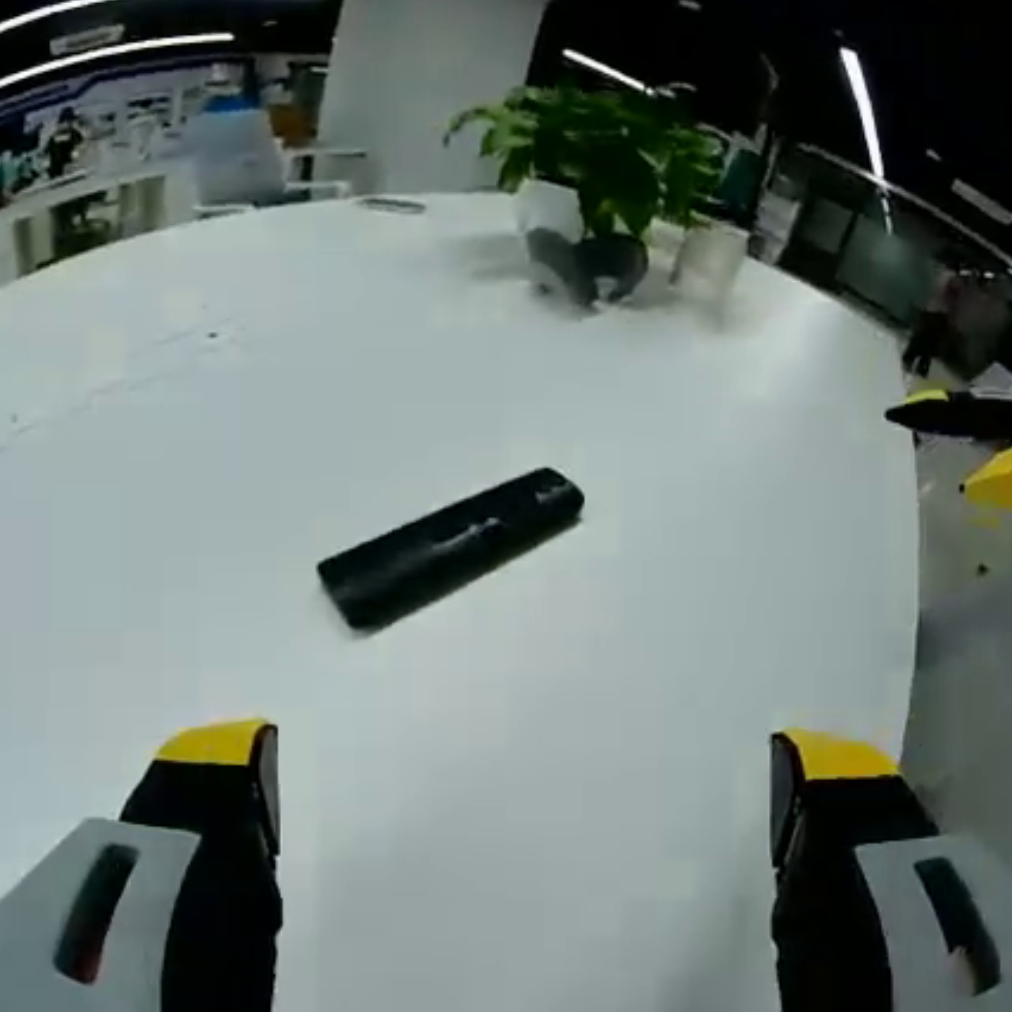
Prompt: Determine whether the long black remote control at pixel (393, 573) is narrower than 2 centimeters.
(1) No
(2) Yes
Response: (1) No

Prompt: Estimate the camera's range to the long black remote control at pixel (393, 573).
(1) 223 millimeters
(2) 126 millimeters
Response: (1) 223 millimeters

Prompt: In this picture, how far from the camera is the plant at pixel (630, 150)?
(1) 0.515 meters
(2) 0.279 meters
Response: (1) 0.515 meters

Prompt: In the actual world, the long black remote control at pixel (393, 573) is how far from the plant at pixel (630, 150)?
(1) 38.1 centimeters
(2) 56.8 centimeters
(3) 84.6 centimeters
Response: (2) 56.8 centimeters

